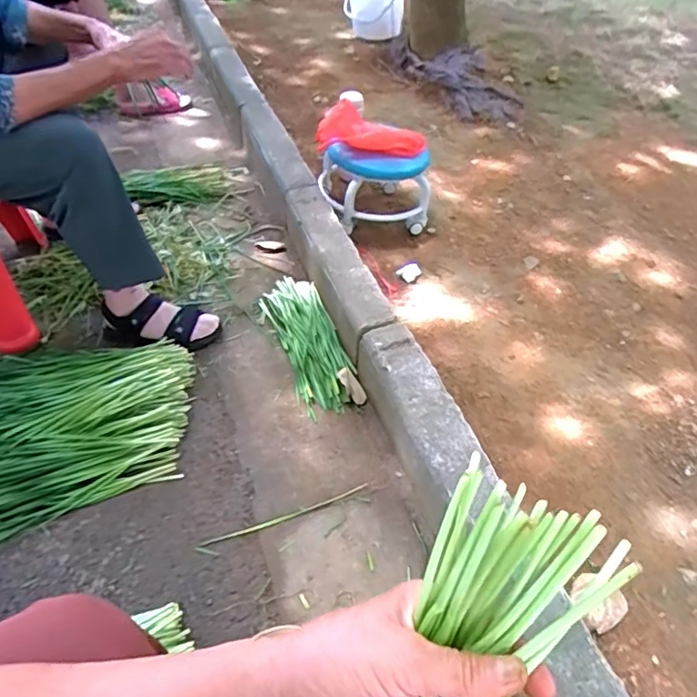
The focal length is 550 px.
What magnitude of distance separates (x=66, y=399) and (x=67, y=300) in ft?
1.166

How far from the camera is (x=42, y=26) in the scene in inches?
41.13

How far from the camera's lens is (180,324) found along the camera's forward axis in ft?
3.660

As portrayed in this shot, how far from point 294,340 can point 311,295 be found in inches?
5.16

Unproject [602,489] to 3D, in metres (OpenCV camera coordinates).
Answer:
(0.434, 0.241, 0.924)

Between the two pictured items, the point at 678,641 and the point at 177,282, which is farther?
the point at 177,282

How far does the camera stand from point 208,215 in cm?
145.9

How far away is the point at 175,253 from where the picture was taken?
1.312 metres

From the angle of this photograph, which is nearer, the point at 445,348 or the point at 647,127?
the point at 445,348

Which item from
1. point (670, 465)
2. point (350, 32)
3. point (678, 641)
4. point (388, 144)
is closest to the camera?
point (678, 641)

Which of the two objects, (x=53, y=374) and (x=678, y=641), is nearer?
(x=678, y=641)

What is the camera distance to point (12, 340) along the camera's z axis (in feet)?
3.571

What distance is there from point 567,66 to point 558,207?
95.3 centimetres

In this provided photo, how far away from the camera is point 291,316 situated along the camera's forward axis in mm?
1171

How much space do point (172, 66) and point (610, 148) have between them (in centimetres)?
149.8

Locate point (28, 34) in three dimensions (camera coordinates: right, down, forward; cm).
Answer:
(-59.4, -58.3, 105.9)

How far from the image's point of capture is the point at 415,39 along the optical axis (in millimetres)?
1963

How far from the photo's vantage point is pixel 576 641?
2.133 feet

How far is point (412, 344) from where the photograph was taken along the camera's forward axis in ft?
3.228

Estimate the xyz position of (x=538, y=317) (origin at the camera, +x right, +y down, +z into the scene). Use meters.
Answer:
(0.426, -0.069, 1.226)

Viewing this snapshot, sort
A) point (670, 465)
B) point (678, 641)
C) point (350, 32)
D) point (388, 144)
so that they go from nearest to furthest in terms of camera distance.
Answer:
point (678, 641), point (670, 465), point (388, 144), point (350, 32)

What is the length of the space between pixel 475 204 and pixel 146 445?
1075 millimetres

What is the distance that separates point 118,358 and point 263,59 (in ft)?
5.414
